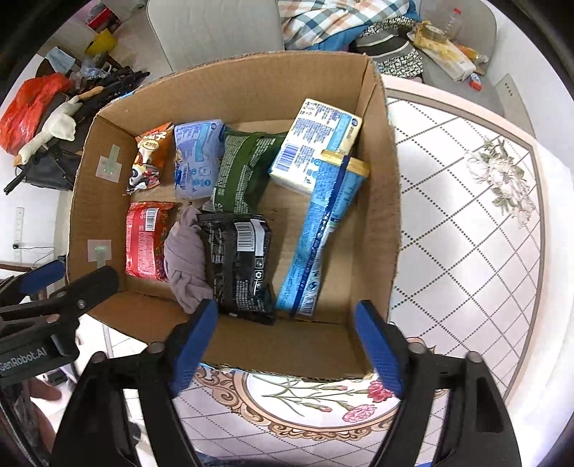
Q1. Tell me how far into the scene the spot at <174, 308> sits, measured from the camera. A rough figure will do.
A1. roughly 23 cm

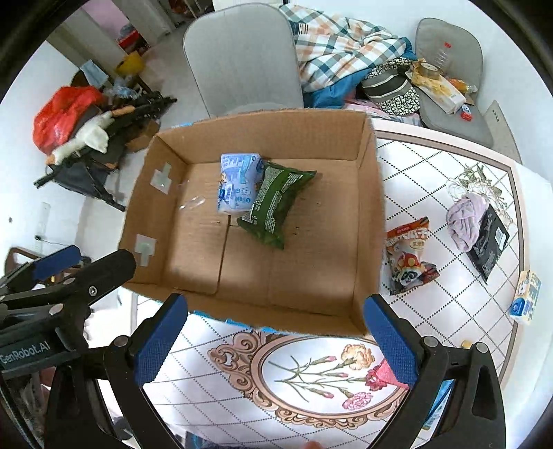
Q2. Tell me how far into the scene the spot at <200, 105> sits, measured from the camera. A rough figure will do.
A2. roughly 144 cm

